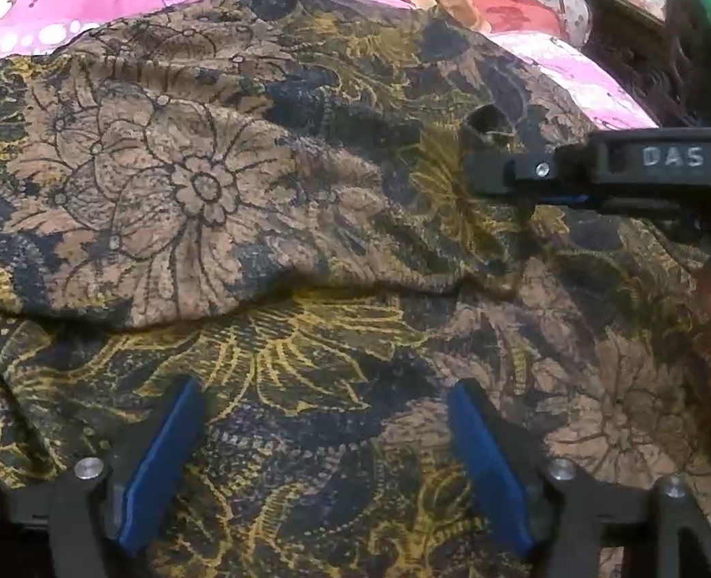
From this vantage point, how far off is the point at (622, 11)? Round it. The camera is 88 cm from the point at (622, 11).
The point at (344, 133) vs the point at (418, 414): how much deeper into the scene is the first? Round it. The gap is 7 cm.
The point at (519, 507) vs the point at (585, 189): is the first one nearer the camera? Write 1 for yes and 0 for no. 1
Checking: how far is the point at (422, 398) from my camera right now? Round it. The depth is 13 cm.
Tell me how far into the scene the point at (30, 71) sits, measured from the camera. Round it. Its depth is about 14 cm.
